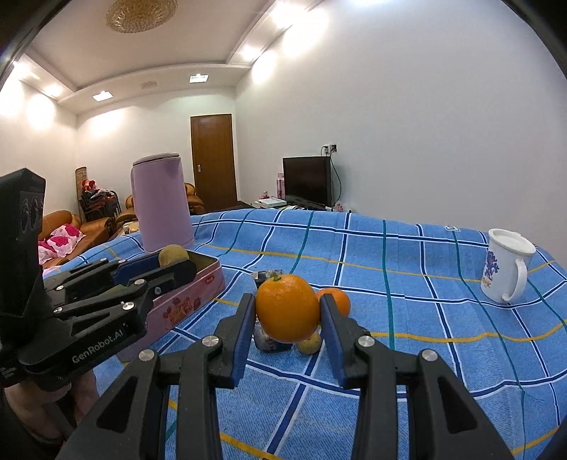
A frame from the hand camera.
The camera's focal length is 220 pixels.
If air were blown at the blue plaid cloth @ [410, 280] from the photo's middle outward, which way would the blue plaid cloth @ [410, 280] be pushed, left or right?
(A) left (B) right

(B) right

If this photo were printed on thin paper and viewed from the back against a light, which side would the blue plaid cloth @ [410, 280] be on, right or left?
(A) left (B) right

(A) left

